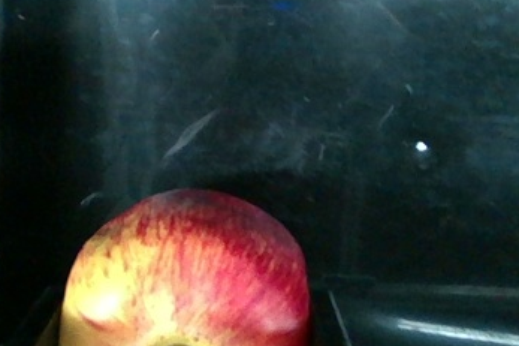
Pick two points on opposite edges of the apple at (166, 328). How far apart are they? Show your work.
True span ~ 5.9 cm
Endpoints: (60, 328), (310, 328)
Span in the image = 310 - 60 = 250 px
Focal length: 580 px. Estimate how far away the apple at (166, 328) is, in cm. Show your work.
Distance = focal length * true span / span in the image = 580 * 5.9 / 250 = 13.7 cm
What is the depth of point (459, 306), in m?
0.201
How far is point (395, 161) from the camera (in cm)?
19.4
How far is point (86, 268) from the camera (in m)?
0.138
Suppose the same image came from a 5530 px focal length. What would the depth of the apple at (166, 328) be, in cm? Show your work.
Distance = focal length * true span / span in the image = 5530 * 5.9 / 250 = 130.5 cm
